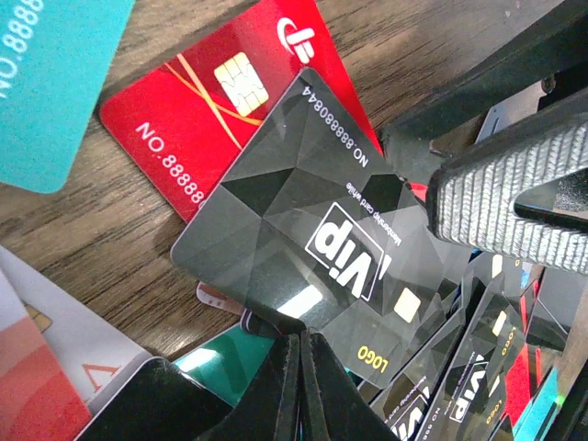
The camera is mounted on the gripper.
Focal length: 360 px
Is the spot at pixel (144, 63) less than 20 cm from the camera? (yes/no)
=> yes
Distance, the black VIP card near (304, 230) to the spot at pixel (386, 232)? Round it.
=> about 3 cm
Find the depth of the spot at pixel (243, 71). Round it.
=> about 8 cm
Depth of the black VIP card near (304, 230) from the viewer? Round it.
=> about 9 cm
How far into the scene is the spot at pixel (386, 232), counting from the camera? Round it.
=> about 10 cm
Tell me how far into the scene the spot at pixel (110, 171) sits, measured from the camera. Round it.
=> about 7 cm
